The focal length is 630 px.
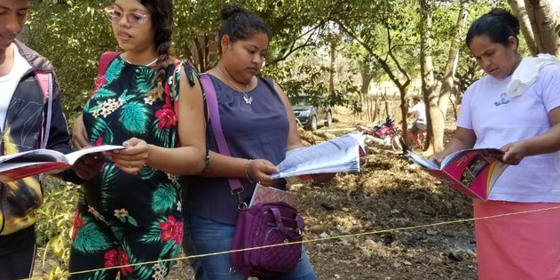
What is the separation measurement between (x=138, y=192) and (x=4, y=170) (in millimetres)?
610

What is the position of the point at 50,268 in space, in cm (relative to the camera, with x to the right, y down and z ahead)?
(-167, 93, 453)

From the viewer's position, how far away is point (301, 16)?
779 centimetres

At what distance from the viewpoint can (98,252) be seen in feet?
7.06

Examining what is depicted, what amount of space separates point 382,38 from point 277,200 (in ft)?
36.6

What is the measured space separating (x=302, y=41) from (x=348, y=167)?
24.1 ft

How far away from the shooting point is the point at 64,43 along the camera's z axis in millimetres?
7356

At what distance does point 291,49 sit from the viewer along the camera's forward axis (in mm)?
8431

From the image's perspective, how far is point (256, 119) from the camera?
2522mm

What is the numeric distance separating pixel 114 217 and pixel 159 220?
154mm

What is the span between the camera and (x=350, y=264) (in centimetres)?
540

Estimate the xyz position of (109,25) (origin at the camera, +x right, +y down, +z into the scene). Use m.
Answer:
(-1.89, -1.27, 6.87)

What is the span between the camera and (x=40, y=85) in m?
1.98

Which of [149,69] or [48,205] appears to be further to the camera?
[48,205]

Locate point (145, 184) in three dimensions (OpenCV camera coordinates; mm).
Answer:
(-459, 151, 2125)

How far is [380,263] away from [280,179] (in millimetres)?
3119

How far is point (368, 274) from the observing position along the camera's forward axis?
5.13 m

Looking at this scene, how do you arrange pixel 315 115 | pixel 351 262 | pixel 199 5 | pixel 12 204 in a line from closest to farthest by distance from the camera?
pixel 12 204 → pixel 351 262 → pixel 199 5 → pixel 315 115

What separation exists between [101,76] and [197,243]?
0.75 meters

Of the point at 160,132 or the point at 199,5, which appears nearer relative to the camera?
the point at 160,132

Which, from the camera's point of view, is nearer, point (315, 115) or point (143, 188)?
point (143, 188)

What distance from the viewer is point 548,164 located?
8.76ft

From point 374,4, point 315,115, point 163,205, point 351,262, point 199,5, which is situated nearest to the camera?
point 163,205
